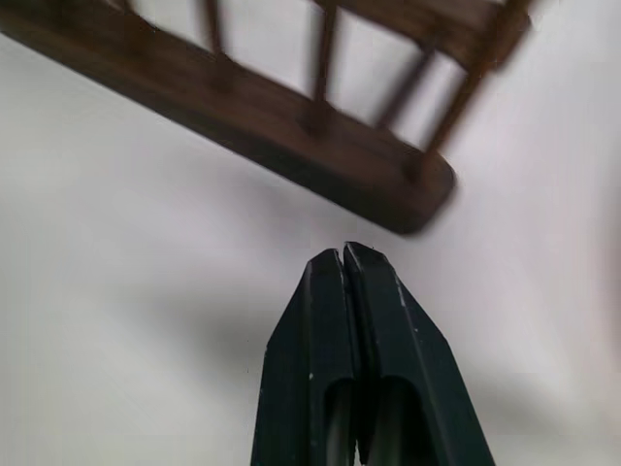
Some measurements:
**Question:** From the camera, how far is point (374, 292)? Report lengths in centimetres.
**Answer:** 7.0 cm.

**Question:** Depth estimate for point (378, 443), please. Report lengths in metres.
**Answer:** 0.062 m.

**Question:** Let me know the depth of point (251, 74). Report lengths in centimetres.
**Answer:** 14.8 cm.

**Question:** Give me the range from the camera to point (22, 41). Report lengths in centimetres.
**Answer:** 16.3 cm.

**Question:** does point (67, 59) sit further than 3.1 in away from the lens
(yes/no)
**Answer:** Yes.

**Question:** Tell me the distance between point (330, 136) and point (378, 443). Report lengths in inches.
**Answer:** 4.1 in.

